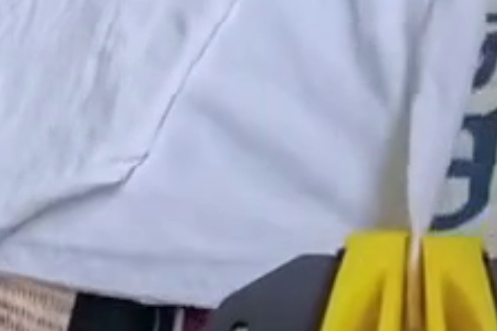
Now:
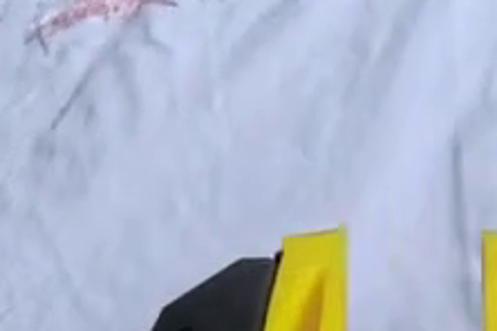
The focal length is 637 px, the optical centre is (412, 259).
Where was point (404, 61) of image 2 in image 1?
out of view
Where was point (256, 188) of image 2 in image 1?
out of view
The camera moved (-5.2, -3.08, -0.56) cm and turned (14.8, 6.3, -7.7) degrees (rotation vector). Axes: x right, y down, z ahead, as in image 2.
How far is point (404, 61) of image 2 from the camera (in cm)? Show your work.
Match in image 1: out of view, so can't triangulate
Estimated depth: about 26.4 cm
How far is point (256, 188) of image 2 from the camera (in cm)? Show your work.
Match in image 1: out of view, so can't triangulate
Estimated depth: about 24.3 cm
